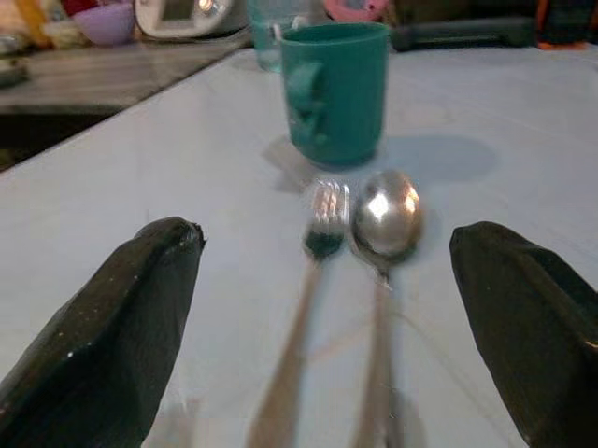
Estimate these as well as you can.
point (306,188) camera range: 28.7 centimetres.
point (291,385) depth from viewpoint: 15.5 centimetres.
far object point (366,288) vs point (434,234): Point (434,234).
